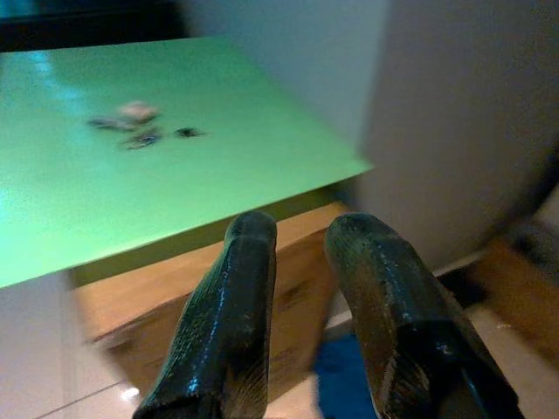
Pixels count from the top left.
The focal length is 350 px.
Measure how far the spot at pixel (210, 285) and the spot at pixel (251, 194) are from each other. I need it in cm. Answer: The distance is about 35.8 cm.
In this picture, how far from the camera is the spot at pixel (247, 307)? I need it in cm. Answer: 6.2 cm, roughly.
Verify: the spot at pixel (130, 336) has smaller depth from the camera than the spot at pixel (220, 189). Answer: yep
